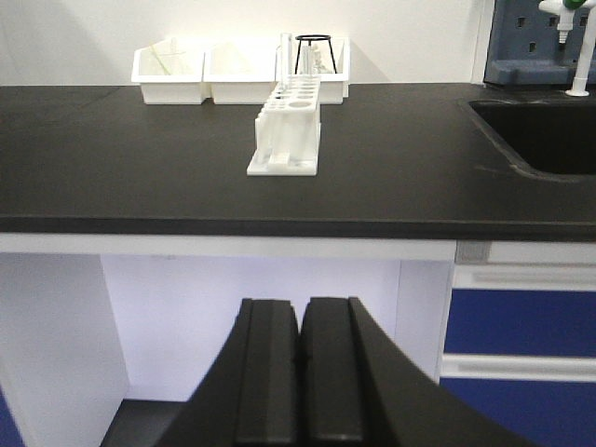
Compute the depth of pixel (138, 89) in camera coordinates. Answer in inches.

Approximately 46.5 in

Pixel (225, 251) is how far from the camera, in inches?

Approximately 22.4 in

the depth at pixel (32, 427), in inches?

Approximately 31.5 in

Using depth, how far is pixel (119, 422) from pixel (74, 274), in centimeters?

Approximately 47.5 cm

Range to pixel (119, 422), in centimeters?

Approximately 117.3 cm

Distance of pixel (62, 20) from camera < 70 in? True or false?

True

